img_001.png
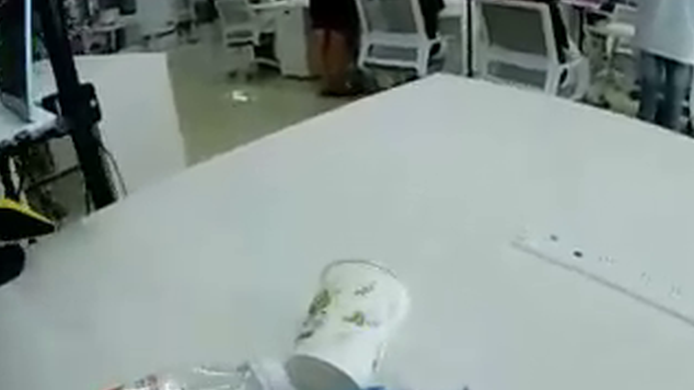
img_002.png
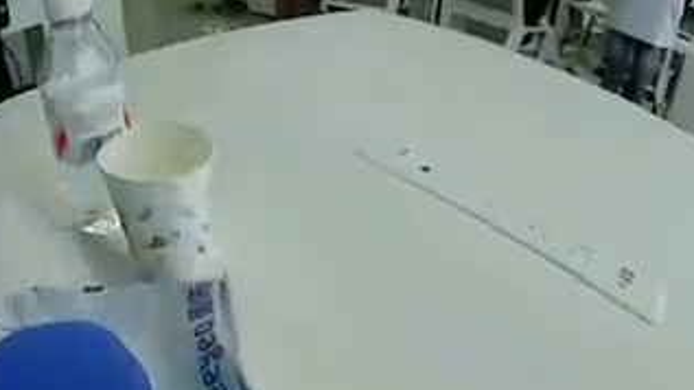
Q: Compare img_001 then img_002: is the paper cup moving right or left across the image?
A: Left.
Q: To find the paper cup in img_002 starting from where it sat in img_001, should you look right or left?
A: Left.
